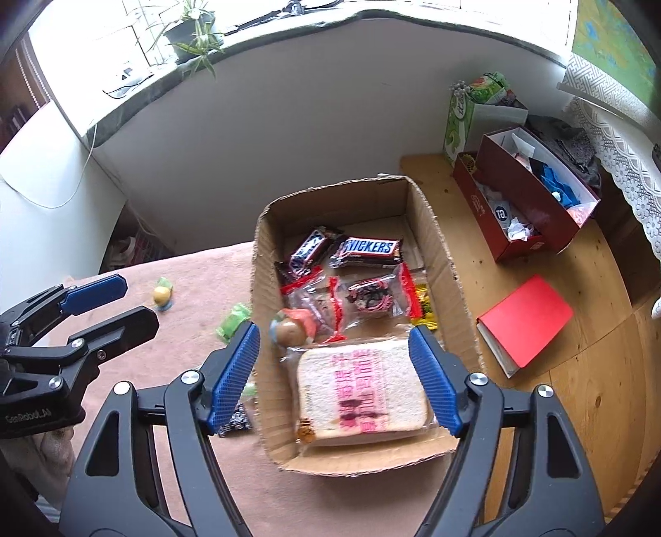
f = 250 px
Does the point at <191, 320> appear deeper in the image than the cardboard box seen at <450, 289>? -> Yes.
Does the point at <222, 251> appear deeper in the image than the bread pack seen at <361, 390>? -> Yes.
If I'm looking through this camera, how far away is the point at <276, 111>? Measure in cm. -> It's about 56.9 cm away.
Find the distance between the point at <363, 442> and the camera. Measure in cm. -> I'd estimate 17.1 cm.
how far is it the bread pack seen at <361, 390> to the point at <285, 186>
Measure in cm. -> About 74.1 cm.
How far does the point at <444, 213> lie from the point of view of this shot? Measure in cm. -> About 61.1 cm.
